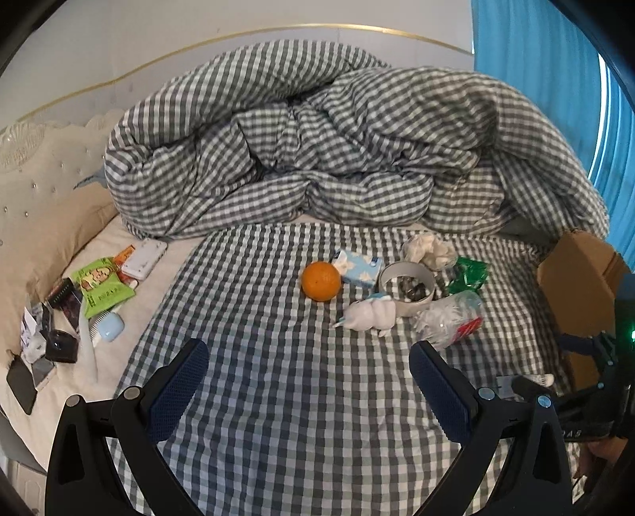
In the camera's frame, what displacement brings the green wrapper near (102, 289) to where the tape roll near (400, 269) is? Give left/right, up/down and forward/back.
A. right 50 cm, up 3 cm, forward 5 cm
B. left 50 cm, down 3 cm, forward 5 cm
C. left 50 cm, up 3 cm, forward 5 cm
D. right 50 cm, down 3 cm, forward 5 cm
A. right 50 cm, up 3 cm, forward 5 cm
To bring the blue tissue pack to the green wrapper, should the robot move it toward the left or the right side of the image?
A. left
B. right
A. left
